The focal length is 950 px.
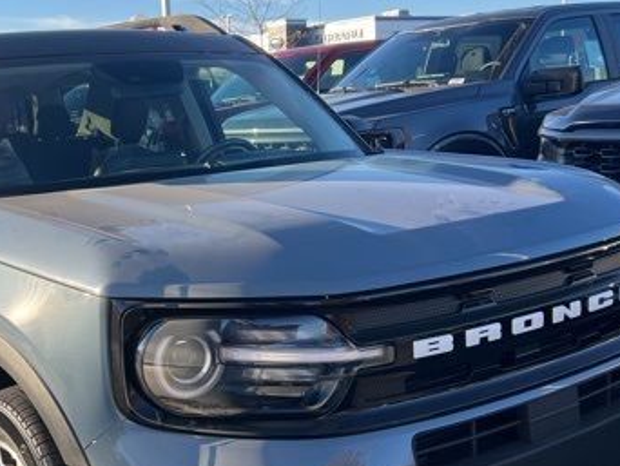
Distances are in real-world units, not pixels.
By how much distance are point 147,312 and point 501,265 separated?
33.7 inches

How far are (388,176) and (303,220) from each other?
75cm

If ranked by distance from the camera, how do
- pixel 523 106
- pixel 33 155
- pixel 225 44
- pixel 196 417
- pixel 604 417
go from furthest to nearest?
pixel 523 106 > pixel 225 44 > pixel 33 155 > pixel 604 417 > pixel 196 417

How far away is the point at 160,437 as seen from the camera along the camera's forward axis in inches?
81.2

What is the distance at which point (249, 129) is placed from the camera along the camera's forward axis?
3739mm

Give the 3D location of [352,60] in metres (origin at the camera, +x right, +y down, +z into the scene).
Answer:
(0.58, -2.41, 13.59)

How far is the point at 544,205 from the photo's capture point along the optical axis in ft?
8.68

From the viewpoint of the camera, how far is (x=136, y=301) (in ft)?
6.86

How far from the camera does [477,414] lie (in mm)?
2232

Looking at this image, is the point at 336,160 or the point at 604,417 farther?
the point at 336,160

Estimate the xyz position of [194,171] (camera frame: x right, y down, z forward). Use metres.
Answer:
(-0.41, -0.22, 3.34)

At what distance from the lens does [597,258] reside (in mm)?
2669

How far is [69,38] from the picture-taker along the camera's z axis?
365 cm

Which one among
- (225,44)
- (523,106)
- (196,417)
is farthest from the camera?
(523,106)

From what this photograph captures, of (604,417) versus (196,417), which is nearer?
(196,417)

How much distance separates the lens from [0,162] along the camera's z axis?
3.11m

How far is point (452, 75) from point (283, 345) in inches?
231

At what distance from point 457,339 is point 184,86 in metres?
1.90

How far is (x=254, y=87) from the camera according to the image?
13.3 ft

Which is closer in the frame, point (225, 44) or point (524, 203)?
point (524, 203)

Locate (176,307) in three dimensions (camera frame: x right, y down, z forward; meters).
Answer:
(-0.30, 0.16, 2.08)

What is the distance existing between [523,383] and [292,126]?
1833mm

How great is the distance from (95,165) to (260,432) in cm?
150
